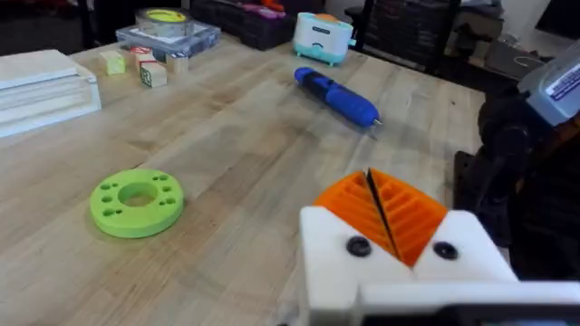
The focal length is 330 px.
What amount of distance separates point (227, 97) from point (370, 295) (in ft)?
1.78

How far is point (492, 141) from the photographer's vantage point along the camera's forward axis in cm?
40.9

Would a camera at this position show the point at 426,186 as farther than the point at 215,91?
No

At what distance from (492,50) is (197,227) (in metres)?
1.92

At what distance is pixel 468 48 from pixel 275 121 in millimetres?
1724

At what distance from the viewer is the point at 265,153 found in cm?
47.4

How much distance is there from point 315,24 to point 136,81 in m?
0.42

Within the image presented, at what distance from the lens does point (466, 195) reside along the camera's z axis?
1.480 ft

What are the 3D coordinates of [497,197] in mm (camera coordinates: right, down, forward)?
(281, 42, 442)

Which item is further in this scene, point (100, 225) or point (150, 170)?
point (150, 170)

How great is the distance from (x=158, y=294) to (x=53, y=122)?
12.06 inches

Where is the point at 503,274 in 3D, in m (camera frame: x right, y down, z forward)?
(0.067, 0.034, 0.102)

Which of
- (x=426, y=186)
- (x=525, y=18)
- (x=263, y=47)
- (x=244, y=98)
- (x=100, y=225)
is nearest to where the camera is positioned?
(x=100, y=225)

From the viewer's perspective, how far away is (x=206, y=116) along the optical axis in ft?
1.71

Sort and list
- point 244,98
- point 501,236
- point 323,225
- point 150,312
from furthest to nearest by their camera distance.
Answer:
point 244,98 > point 501,236 > point 150,312 > point 323,225

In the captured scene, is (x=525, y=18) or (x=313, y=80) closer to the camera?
(x=313, y=80)

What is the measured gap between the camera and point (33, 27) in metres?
2.78

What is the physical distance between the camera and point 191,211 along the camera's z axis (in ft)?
1.19

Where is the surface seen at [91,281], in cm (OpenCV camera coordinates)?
(-16.7, 9.8, 28.2)

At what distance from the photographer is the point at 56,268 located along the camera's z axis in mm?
285

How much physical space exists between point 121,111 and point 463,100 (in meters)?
0.73

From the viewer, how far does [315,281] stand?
0.327 ft

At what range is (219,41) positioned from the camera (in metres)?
0.80
